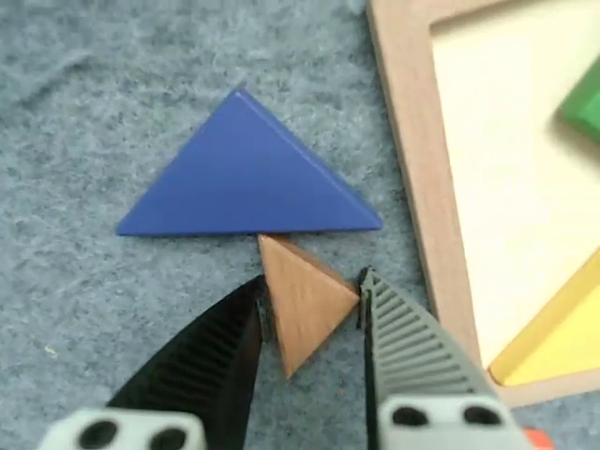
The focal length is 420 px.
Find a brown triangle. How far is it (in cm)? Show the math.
Pixel: (305, 305)
Endpoints: (271, 306), (356, 290)
Size in pixels = sqrt((356 - 271)^2 + (306 - 290)^2) = 86 px
Real size ≈ 2.3 cm
Depth = focal length * real size / size in pixels = 420 * 2.3 / 86 = 11.2 cm
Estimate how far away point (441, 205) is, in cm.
10.2
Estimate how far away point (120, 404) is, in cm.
8.0
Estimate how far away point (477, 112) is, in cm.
9.7
